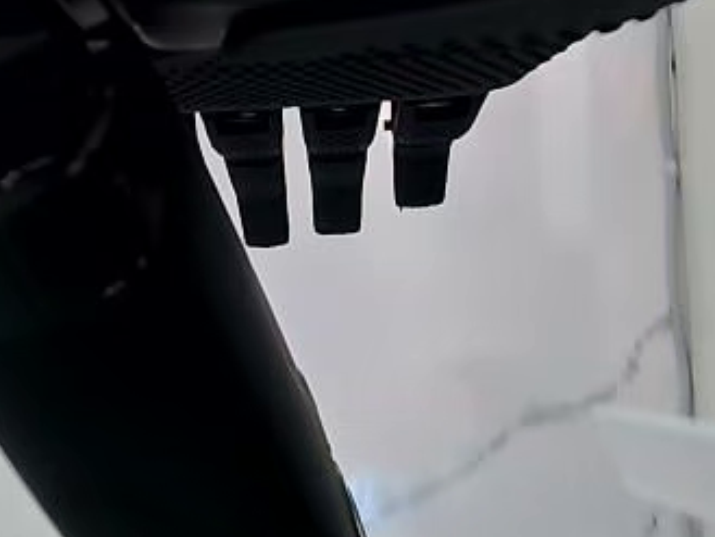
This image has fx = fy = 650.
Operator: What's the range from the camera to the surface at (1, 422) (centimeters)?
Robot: 5.7 cm
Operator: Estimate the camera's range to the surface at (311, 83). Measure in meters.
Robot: 0.075 m
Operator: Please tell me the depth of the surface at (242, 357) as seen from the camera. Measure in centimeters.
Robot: 6.3 cm
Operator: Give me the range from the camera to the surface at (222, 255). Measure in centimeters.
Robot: 6.2 cm
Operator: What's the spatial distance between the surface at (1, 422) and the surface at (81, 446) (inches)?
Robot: 0.3 in
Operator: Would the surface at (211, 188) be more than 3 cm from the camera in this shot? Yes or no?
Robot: Yes
